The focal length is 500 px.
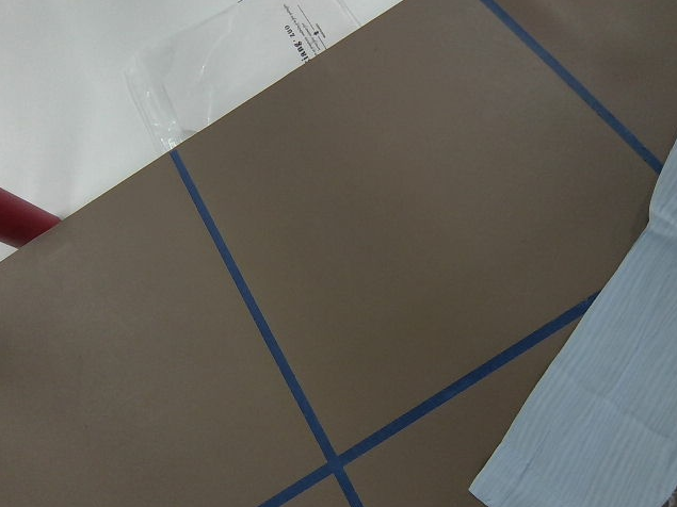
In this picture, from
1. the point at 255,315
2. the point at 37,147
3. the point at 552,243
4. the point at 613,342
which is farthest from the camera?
the point at 37,147

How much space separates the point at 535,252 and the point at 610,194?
9.0 centimetres

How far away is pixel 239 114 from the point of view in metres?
0.591

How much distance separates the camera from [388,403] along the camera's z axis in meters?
0.449

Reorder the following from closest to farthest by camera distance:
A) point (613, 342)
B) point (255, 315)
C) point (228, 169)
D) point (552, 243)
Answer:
point (613, 342) < point (552, 243) < point (255, 315) < point (228, 169)

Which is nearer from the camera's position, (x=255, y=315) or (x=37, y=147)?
(x=255, y=315)

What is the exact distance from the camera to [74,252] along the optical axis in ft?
1.899

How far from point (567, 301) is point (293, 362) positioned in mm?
259

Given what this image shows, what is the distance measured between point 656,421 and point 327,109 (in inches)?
17.20

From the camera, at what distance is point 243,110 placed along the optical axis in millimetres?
591

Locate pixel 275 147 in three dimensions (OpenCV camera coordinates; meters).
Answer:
(-0.072, -0.121, 0.565)

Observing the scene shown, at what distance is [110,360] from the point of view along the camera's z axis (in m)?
0.524

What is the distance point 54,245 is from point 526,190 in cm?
53.2

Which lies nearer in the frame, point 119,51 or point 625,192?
point 625,192

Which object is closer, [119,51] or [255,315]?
[255,315]

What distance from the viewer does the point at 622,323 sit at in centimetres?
42.7

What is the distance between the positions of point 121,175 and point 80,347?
0.290 meters

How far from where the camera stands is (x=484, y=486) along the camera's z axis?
410 millimetres

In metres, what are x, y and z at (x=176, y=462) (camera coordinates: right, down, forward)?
(-0.155, 0.201, 0.473)

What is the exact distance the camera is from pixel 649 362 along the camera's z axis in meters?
0.412

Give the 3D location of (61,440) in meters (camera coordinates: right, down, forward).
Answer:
(-0.284, 0.192, 0.506)

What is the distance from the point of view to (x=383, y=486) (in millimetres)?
428

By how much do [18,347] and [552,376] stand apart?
557 millimetres
